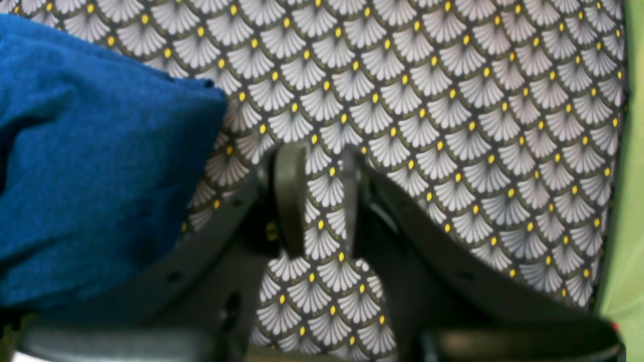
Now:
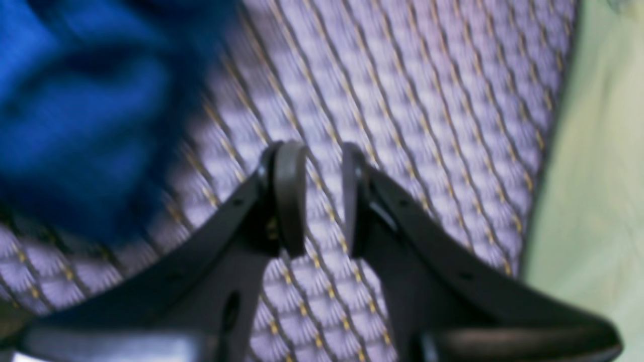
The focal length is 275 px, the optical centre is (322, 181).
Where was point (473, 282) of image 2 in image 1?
on the gripper
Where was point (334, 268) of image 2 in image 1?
hidden
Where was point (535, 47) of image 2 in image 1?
out of view
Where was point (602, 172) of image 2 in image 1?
out of view
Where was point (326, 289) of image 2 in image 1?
hidden
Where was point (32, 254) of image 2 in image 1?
hidden
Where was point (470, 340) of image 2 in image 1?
on the gripper
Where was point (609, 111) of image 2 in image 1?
out of view
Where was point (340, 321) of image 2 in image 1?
hidden
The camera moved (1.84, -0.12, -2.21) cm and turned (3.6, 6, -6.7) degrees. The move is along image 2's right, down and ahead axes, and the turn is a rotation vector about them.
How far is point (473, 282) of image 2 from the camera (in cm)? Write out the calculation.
Match in image 1: it moves with the camera, so can't triangulate
Depth ≈ 5.5 cm
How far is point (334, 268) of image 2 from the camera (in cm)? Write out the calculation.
Match in image 1: hidden, so can't triangulate
Depth ≈ 22.8 cm
